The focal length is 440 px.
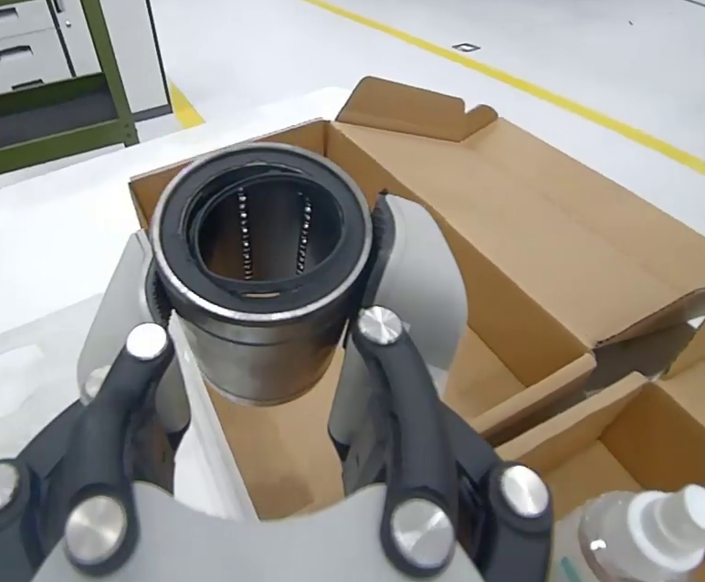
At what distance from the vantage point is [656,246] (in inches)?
17.11

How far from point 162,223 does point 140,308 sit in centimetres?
2.2

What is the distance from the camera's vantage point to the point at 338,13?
2.76 m

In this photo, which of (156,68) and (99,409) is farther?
(156,68)

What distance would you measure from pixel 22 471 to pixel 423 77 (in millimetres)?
2310

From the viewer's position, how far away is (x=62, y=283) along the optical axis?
37.7 cm

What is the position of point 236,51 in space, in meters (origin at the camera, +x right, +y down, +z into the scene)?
(-0.661, -1.362, 2.272)

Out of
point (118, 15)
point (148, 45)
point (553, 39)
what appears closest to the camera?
point (118, 15)

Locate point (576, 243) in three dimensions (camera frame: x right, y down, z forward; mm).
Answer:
(192, -41, 405)

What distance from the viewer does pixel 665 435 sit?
26.5cm

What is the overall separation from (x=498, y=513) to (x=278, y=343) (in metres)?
0.05

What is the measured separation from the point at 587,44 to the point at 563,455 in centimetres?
286.7

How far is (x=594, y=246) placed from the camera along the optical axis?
16.40 inches

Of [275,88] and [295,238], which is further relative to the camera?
[275,88]

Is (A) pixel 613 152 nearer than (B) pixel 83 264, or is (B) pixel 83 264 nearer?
(B) pixel 83 264

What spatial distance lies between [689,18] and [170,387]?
13.318 feet

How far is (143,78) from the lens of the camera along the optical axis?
1.67 meters

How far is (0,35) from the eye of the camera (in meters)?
1.22

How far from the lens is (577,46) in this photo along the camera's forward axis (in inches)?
95.35

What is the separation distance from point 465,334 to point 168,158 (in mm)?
401

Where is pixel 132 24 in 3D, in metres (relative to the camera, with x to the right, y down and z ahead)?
(-0.877, -1.063, 1.501)

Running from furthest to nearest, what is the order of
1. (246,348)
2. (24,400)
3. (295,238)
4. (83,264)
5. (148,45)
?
(148,45) > (83,264) > (24,400) > (295,238) > (246,348)

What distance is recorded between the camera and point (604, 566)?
180 mm
